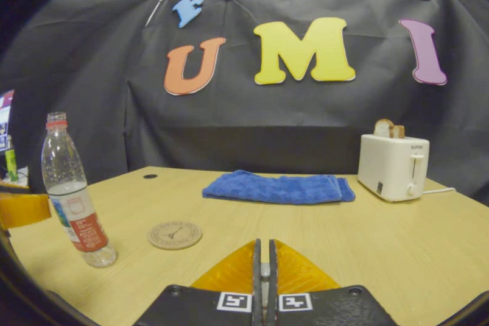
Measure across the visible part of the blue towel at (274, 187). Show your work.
Real size ≈ 37.6 cm
Edges: (210, 184), (353, 191)
Apparent size = √((353 − 210)² + (191 − 184)²) = 143 px
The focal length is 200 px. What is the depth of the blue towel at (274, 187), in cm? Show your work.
Distance = focal length × real size / apparent size = 200 × 37.6 / 143 = 52.6 cm
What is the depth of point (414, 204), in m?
0.363
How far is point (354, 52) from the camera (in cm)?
52.5
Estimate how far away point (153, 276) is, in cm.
18.5
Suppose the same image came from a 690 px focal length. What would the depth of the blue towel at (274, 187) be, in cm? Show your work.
Distance = focal length × real size / apparent size = 690 × 37.6 / 143 = 181.4 cm
